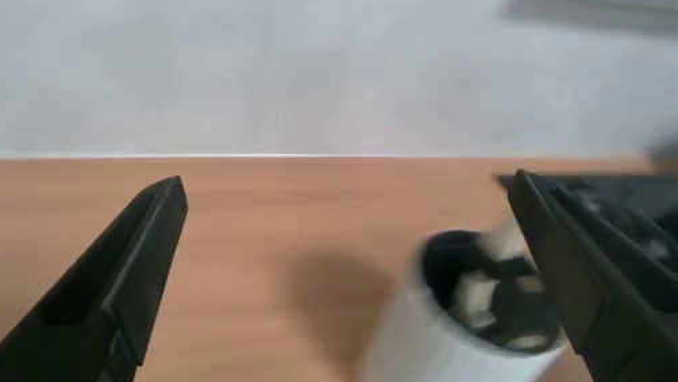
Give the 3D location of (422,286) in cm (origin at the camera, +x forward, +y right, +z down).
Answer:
(34.1, 6.4, 7.5)

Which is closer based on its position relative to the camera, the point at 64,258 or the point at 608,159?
the point at 64,258

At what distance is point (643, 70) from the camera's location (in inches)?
37.51

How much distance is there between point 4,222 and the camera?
0.52 meters

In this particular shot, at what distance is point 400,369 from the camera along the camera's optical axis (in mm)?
365

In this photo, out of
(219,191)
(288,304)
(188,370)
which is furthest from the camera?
(219,191)

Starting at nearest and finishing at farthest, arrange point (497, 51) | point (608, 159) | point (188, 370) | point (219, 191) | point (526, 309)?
point (526, 309)
point (188, 370)
point (219, 191)
point (497, 51)
point (608, 159)

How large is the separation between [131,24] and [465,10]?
51.1 centimetres

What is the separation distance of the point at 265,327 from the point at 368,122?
0.46 m

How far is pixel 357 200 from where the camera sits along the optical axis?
722 millimetres

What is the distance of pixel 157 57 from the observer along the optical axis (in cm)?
62.4

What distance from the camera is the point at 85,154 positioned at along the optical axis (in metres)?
0.68

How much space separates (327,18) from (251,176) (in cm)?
27.1

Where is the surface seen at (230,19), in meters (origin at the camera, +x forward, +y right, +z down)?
(0.620, -0.156, -0.244)

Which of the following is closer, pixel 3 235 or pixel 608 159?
pixel 3 235

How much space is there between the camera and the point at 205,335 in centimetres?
46.2

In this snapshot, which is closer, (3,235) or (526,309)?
(526,309)

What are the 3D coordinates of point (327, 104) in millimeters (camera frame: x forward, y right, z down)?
(765, -22, -150)

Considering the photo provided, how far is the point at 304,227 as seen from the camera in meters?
0.64

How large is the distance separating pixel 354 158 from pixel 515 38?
35.3 cm

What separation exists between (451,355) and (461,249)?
0.11 meters

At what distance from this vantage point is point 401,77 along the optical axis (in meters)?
0.77

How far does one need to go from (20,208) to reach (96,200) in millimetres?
90
